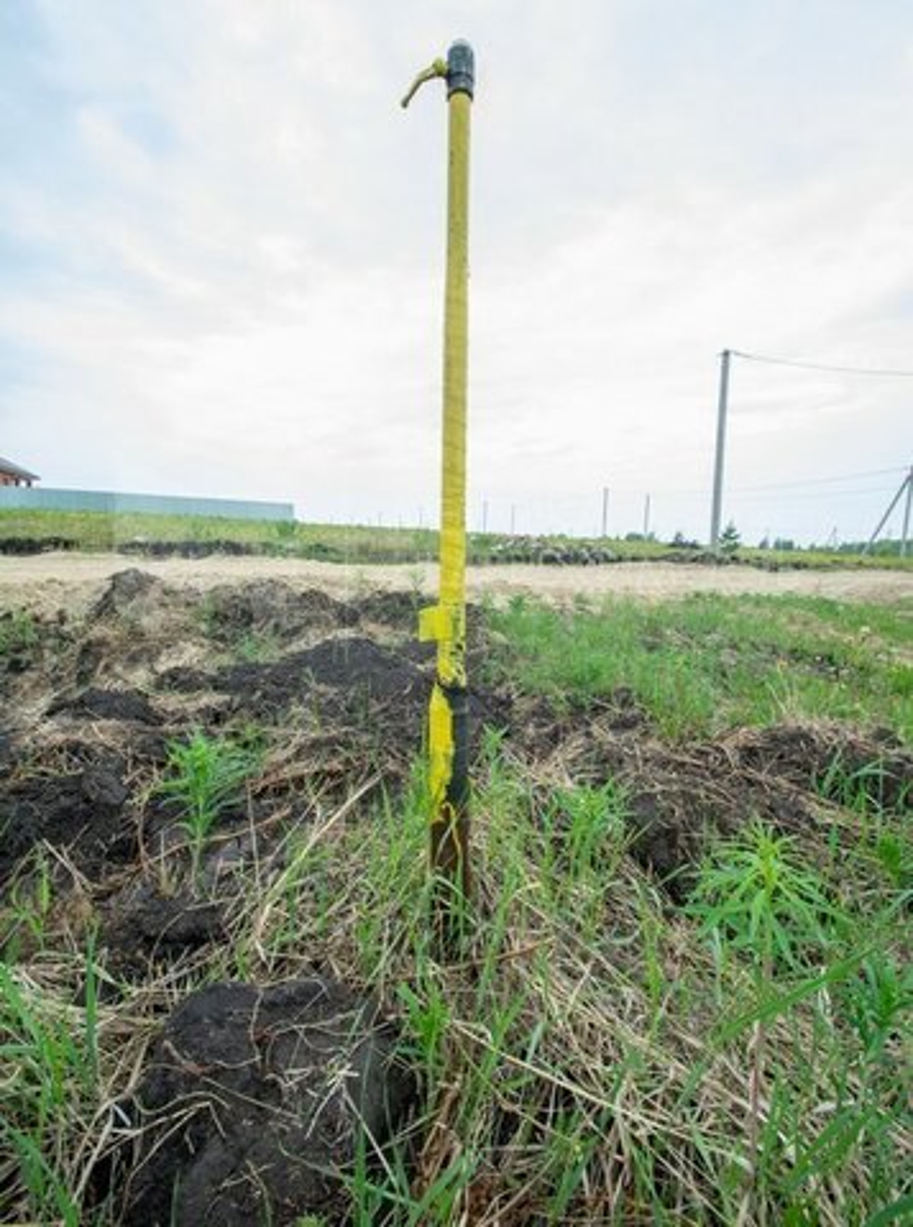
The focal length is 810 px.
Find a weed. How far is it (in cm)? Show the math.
Position in the image: (205, 786)
Opposite edges: (193, 878), (221, 740)
Apparent size = √((221 - 193)² + (878 - 740)²) = 141 px
True size ≈ 28.2 cm
Depth = focal length × true size / apparent size = 810 × 28.2 / 141 = 162.0 cm
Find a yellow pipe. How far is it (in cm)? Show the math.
Position in the image: (451, 504)
Opposite edges: (451, 888), (459, 44)
Apparent size = √((459 - 451)² + (888 - 44)²) = 844 px
True size ≈ 131.4 cm
Depth = focal length × true size / apparent size = 810 × 131.4 / 844 = 126.1 cm
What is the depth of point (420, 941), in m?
1.24
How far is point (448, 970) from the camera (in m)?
1.24
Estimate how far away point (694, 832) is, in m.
1.73
